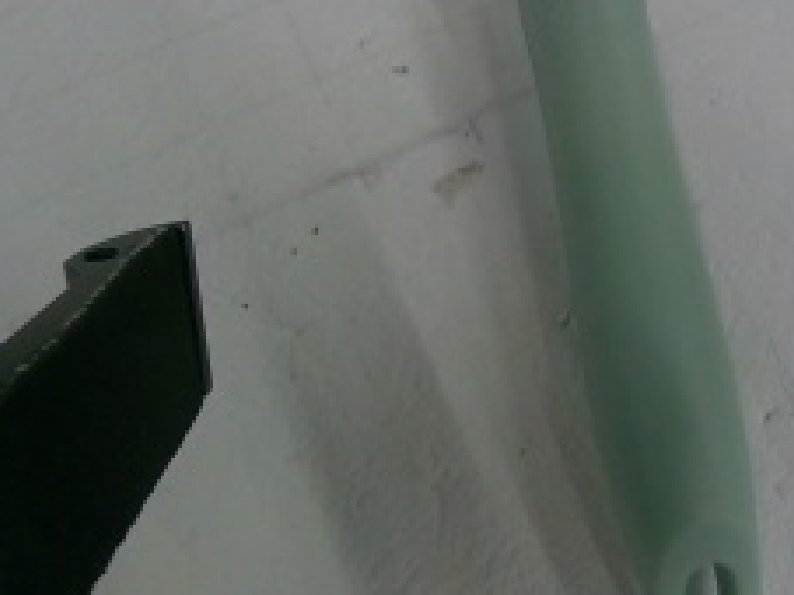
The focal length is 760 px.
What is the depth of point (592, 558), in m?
0.131
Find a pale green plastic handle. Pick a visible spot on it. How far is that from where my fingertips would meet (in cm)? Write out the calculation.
Where the fingertips would meet: at (530, 278), depth: about 11.2 cm
Pale green plastic handle: at (655, 358), depth: about 12.2 cm
Ahead = object depth - fingertip depth = 12.2 - 11.2 = 1.0 cm
Right of the fingertips: about 2.1 cm
Down from the fingertips: about 1.4 cm
Distance = sqrt(ahead^2 + right^2 + down^2) = sqrt(1.0^2 + 2.1^2 + 1.4^2) = 2.7 cm
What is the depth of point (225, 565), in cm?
13.0
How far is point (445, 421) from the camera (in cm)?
13.5
